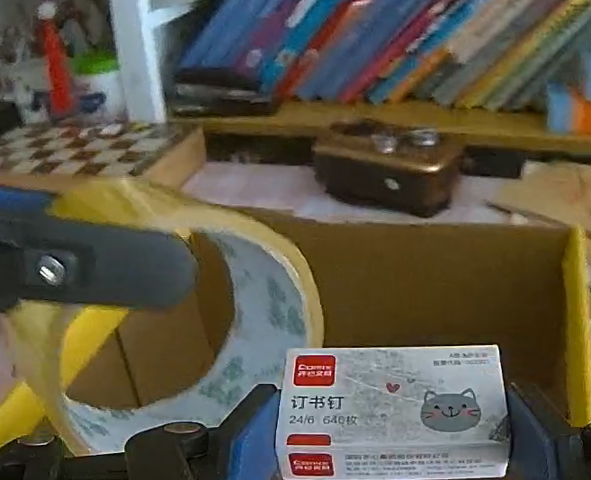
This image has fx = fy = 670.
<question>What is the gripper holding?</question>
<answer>It is holding a small white box with a cat face and Chinese text on it.</answer>
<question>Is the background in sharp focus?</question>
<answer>No, the background looks soft and blurry.</answer>
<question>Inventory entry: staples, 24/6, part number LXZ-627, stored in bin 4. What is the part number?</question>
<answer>LXZ-627</answer>
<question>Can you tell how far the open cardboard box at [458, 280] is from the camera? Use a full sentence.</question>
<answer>The open cardboard box at [458, 280] appears at a camera distance of 37.4 centimetres.</answer>
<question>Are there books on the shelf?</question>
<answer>Yes, a row of books leans along the shelf.</answer>
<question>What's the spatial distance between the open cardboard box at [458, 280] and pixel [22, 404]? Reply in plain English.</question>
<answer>Straight-line distance, the open cardboard box at [458, 280] to pixel [22, 404]: 24.1 centimetres.</answer>
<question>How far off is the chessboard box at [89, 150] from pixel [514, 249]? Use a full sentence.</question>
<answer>The Euclidean distance from pixel [514, 249] to the chessboard box at [89, 150] measures 50.3 centimetres.</answer>
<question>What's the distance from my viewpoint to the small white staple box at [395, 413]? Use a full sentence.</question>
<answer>Seen from the camera, the small white staple box at [395, 413] lies at a depth of 13.6 centimetres.</answer>
